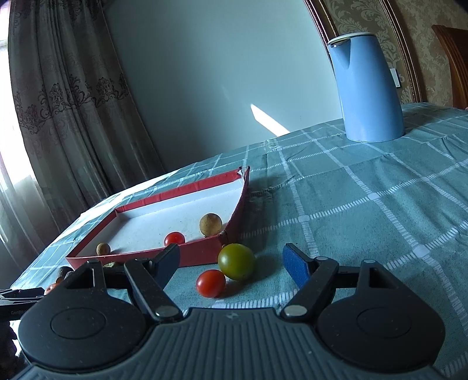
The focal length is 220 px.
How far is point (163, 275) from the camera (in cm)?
10.5
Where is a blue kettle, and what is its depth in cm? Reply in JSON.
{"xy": [373, 115], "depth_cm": 34.7}
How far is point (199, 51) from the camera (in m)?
1.04
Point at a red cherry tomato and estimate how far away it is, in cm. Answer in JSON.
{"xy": [212, 281], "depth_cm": 17.8}
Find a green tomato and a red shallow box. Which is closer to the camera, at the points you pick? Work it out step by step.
Green tomato: at (236, 259), depth ≈ 18.3 cm
Red shallow box: at (135, 229), depth ≈ 39.1 cm
Compare the depths: 18.3 < 39.1
Answer: green tomato
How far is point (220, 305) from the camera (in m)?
0.17
